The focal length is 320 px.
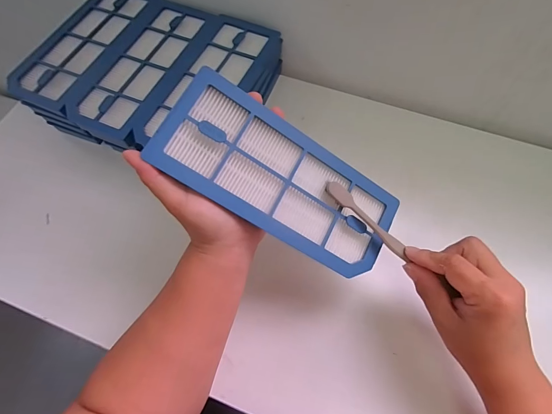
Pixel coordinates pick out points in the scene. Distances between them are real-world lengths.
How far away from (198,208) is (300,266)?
0.146 m

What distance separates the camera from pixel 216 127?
0.242 m

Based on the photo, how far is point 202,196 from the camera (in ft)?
0.798

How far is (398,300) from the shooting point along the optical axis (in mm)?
324

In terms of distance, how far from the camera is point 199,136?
24.8 cm

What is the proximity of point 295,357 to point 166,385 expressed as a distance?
125 millimetres

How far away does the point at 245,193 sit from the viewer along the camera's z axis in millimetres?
253

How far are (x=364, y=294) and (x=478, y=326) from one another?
0.120 meters

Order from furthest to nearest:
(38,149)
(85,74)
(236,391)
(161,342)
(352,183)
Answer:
(38,149), (85,74), (236,391), (352,183), (161,342)

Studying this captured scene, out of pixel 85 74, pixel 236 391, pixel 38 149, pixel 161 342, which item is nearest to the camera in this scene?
pixel 161 342

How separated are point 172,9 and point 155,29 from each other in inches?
1.46

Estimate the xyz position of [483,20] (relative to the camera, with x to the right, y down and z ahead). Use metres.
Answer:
(0.206, -0.185, 0.300)

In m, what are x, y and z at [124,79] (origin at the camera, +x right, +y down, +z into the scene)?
(-0.174, -0.147, 0.371)

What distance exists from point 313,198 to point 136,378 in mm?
194

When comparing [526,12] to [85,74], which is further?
[85,74]

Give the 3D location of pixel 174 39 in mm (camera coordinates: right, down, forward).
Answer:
(-125, -209, 397)

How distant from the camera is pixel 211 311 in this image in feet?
0.862

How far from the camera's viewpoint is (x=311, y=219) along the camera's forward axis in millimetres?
269

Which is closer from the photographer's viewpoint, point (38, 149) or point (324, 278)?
point (324, 278)

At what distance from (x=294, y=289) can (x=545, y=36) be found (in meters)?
0.355

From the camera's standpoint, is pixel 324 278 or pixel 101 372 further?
pixel 324 278

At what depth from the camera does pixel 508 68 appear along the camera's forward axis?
0.330m

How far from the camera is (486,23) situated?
30.0 cm
